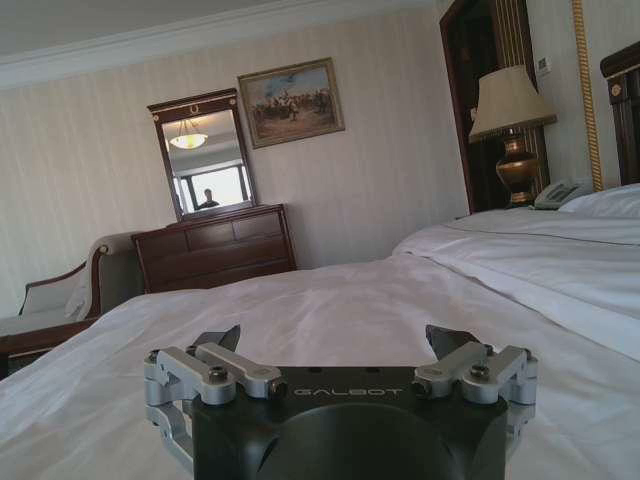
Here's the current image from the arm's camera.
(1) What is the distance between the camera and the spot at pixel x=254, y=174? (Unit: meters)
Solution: 3.30 m
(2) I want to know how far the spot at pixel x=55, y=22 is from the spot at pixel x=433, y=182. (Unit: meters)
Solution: 3.09 m
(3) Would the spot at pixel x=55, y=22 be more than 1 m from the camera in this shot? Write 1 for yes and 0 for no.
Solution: 1
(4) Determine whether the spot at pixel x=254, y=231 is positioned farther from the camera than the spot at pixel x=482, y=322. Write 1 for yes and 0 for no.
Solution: 1
